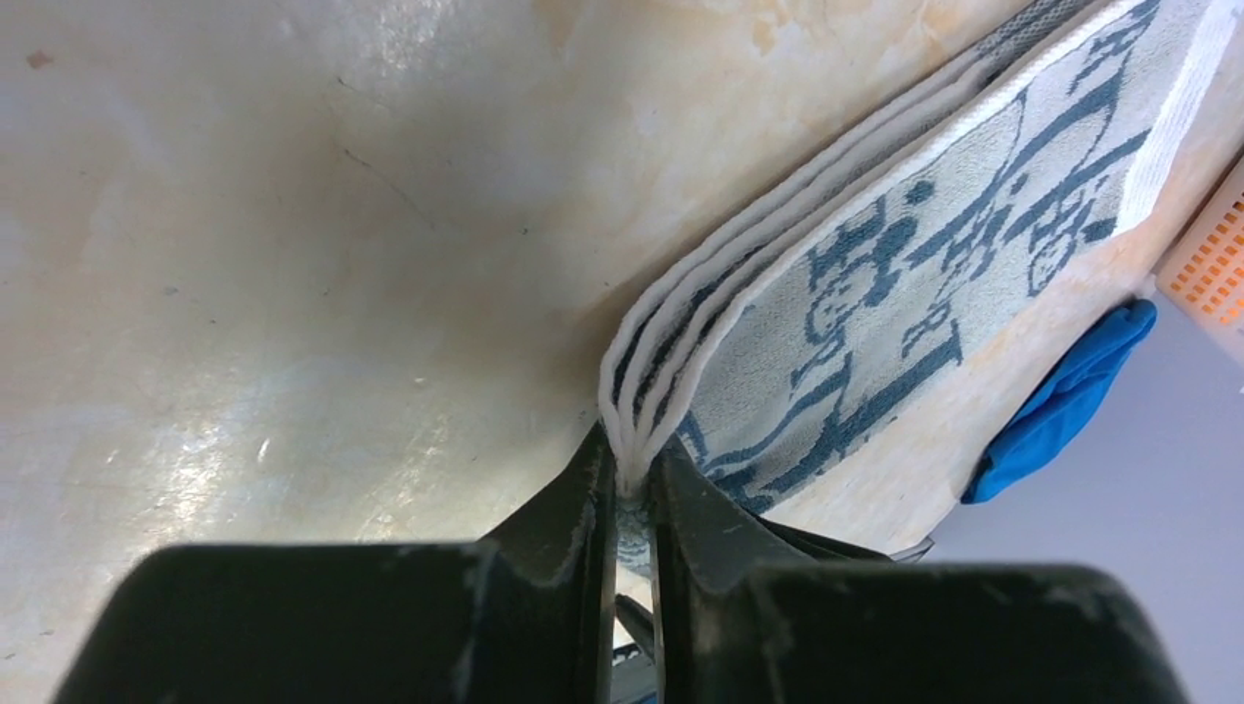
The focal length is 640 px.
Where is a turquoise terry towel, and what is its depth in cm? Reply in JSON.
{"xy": [1059, 407], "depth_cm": 56.4}
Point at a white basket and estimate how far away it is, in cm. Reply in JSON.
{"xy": [1203, 270], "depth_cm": 48.7}
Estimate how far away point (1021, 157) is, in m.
0.172
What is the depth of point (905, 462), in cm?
41.1
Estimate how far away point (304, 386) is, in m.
0.102
